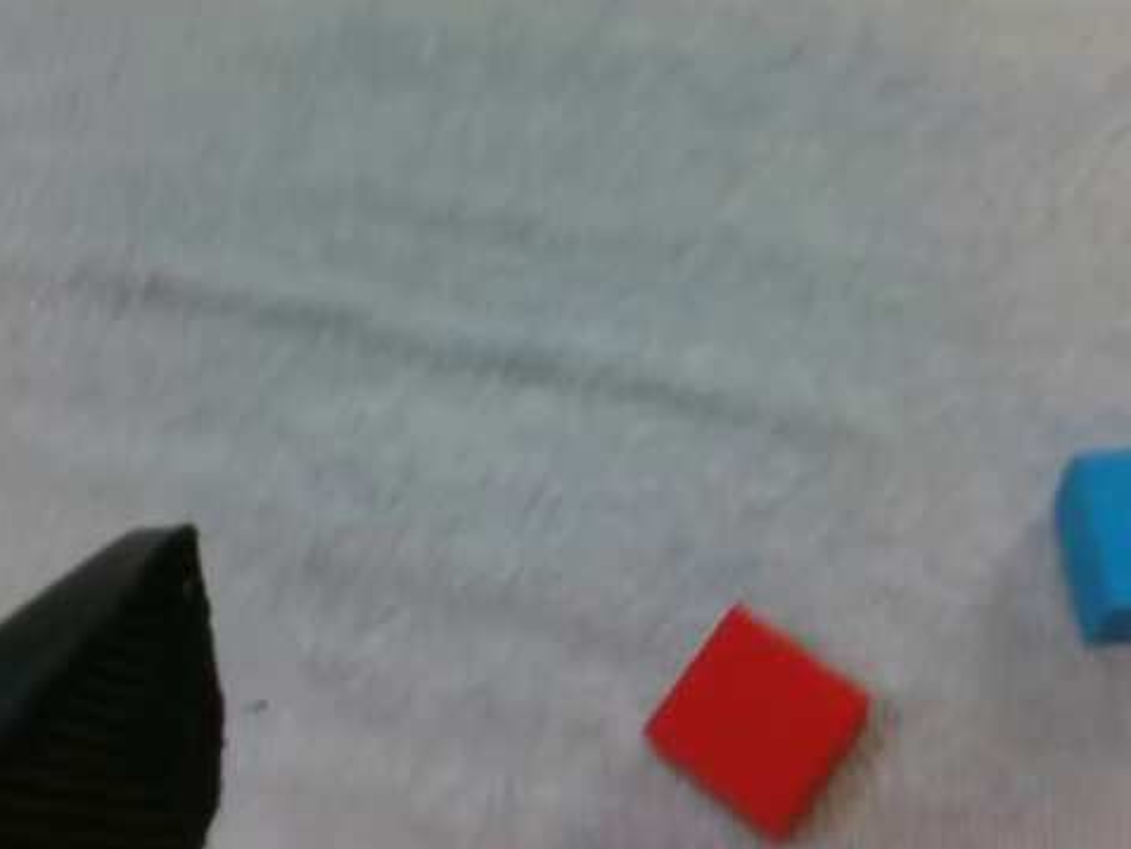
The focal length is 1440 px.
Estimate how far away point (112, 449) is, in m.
0.44
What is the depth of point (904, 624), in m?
0.39
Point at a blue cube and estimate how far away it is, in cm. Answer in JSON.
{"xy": [1129, 506], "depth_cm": 34.9}
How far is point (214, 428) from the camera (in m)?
0.44
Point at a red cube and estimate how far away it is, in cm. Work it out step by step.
Location: (759, 722)
Endpoints: (685, 672), (828, 771)
Span in pixels = sqrt((828 - 685)**2 + (771 - 672)**2) = 174 px
Actual span ~ 4.1 cm
Depth = focal length * actual span / span in pixels = 1440 * 4.1 / 174 = 33.9 cm
